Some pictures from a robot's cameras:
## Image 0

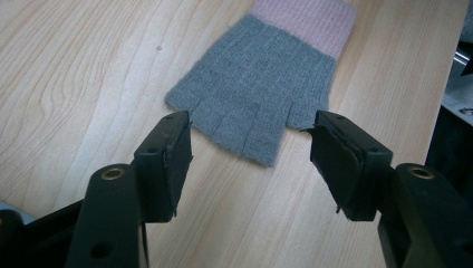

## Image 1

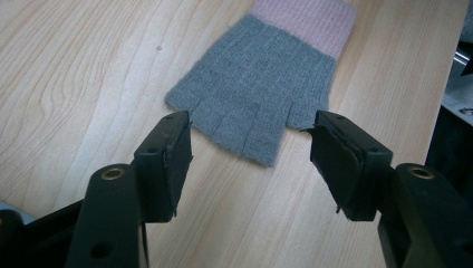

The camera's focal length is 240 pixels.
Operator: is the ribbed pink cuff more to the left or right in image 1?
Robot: Right.
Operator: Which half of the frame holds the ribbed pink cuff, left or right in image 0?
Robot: Right.
